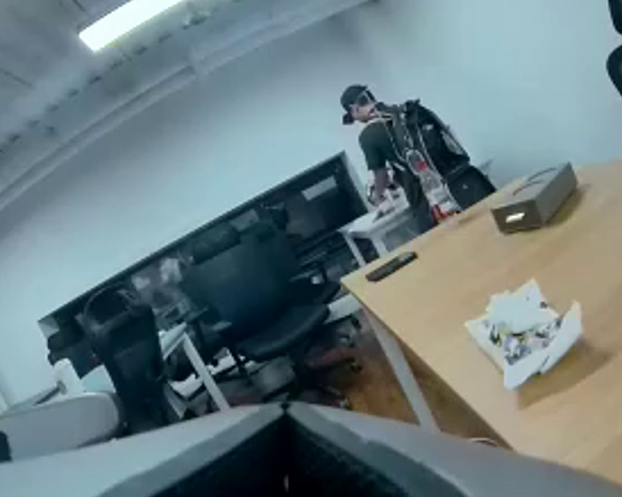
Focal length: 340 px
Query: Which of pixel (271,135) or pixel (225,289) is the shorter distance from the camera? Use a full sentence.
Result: Of pixel (271,135) and pixel (225,289), nearest the camera position is pixel (225,289).
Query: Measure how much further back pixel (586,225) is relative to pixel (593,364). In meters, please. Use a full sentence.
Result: Compared with pixel (593,364), pixel (586,225) is farther from the lens by 0.27 m.
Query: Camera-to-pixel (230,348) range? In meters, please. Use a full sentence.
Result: Pixel (230,348) is at a depth of 1.74 m.
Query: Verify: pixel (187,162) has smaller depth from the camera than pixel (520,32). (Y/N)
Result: N
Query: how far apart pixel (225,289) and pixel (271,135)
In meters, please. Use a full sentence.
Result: A straight line from pixel (225,289) to pixel (271,135) would be 1.56 m long.
